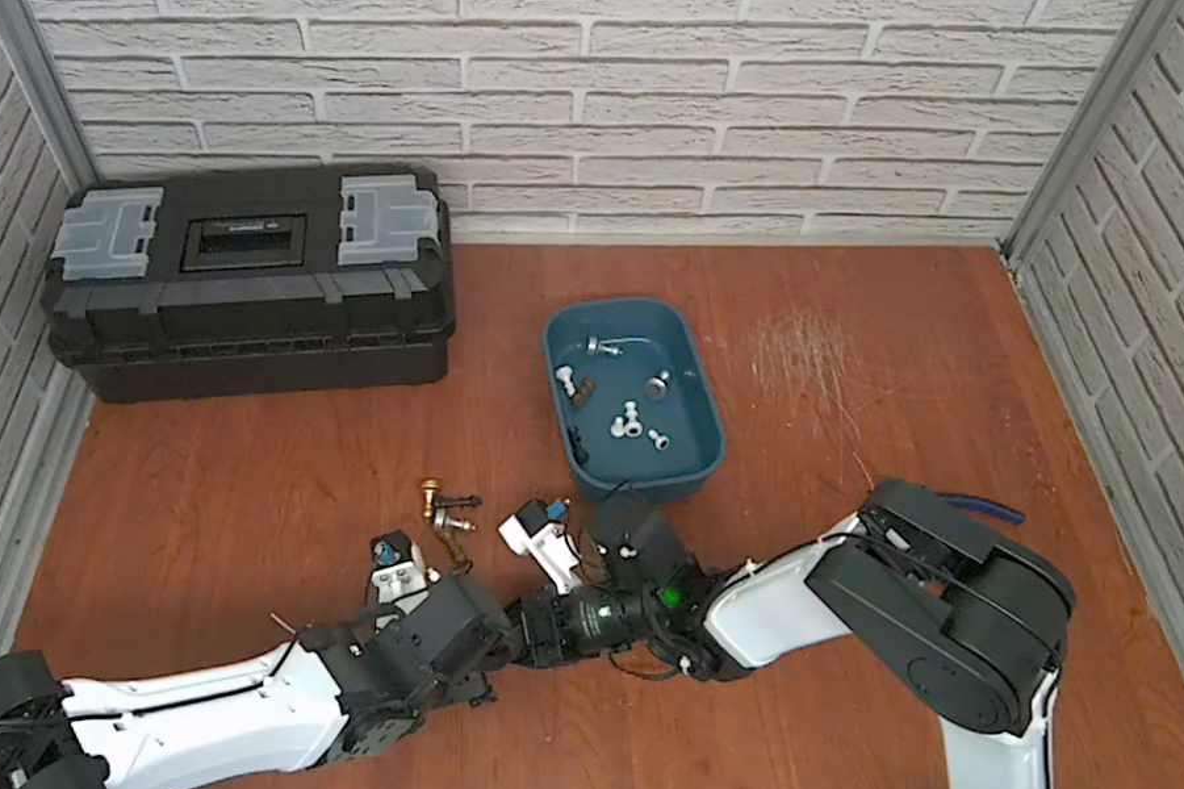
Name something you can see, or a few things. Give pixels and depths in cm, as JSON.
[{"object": "teal plastic storage bin", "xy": [641, 413], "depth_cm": 105.7}, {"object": "black toolbox grey latches", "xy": [182, 282], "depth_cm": 94.8}]
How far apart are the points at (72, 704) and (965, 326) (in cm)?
104.6
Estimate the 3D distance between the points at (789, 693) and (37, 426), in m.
0.863
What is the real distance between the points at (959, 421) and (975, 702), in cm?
61.9
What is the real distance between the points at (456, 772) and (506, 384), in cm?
42.0
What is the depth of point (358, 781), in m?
0.823
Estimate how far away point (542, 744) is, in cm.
84.3
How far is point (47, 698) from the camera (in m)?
0.464
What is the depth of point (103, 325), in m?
0.954
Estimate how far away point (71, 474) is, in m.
1.020
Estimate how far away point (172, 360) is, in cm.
97.9
